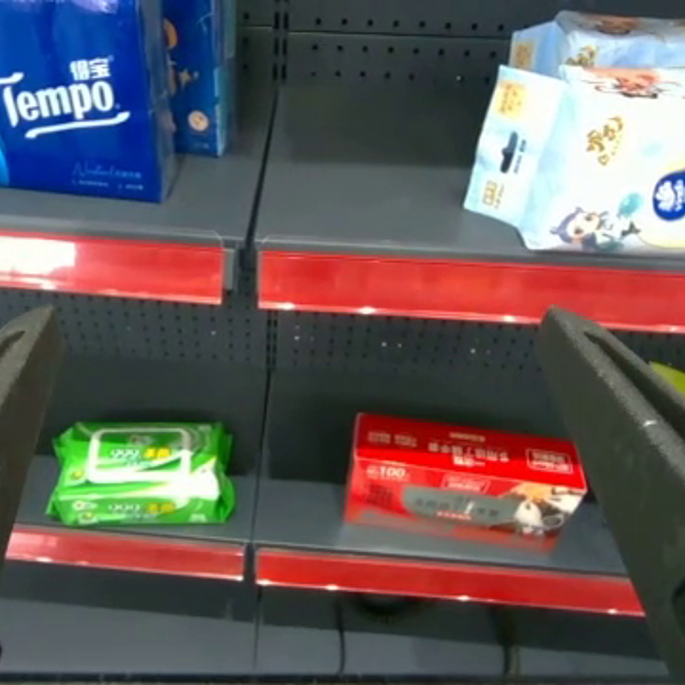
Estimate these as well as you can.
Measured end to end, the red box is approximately 23.2 cm.
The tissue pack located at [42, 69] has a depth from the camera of 39.5 cm.
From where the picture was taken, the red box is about 63.6 cm away.
